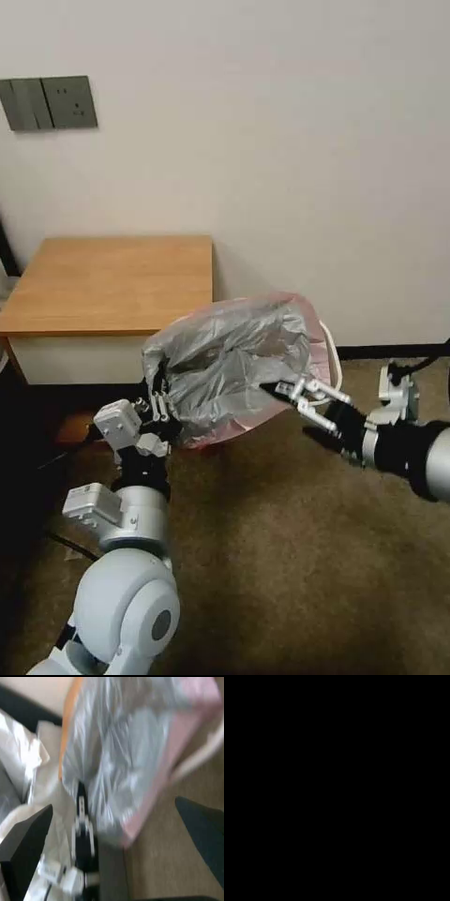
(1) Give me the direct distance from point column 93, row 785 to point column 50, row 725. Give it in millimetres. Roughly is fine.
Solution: Close to 637 mm.
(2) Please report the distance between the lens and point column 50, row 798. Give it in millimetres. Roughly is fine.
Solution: The depth is 641 mm.
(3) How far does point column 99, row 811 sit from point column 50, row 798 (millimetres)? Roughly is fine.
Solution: About 461 mm apart.
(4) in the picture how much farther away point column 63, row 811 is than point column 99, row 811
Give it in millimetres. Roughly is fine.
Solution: Looks like 398 mm.
